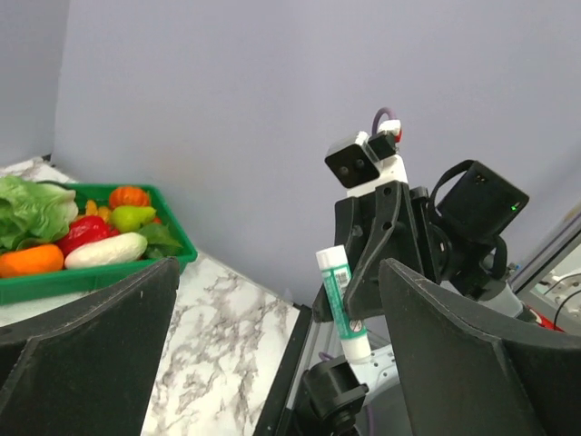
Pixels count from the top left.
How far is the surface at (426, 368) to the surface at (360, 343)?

134 millimetres

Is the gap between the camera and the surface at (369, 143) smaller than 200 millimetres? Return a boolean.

false

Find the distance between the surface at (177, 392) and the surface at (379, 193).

449 millimetres

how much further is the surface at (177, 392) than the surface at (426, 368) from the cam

437 millimetres

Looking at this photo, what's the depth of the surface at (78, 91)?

783 millimetres

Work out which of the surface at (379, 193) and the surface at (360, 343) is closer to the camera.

the surface at (360, 343)

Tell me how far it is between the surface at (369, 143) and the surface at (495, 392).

270 millimetres

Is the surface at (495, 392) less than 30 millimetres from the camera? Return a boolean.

false

